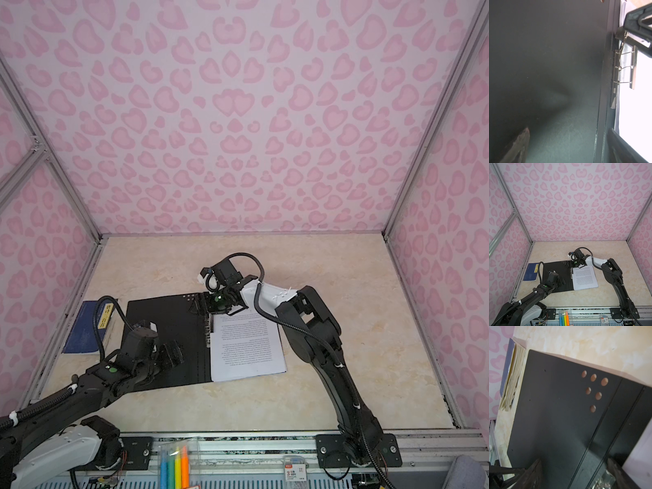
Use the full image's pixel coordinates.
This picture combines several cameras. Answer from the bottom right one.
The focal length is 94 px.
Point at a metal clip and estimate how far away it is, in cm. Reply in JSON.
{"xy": [603, 483], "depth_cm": 9.7}
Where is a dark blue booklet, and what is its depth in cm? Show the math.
Pixel: (508, 369)
Edge pixels: (504, 410), (517, 343)
Apparent size = √((517 - 504)² + (410 - 343)²) = 68 px
Real size ≈ 18.6 cm
Distance = focal length · real size / apparent size = 94 · 18.6 / 68 = 25.7 cm
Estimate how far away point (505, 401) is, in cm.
27.9
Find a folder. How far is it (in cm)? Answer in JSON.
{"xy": [556, 413], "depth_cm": 14.6}
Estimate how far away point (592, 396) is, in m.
0.108
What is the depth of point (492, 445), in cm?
44.1
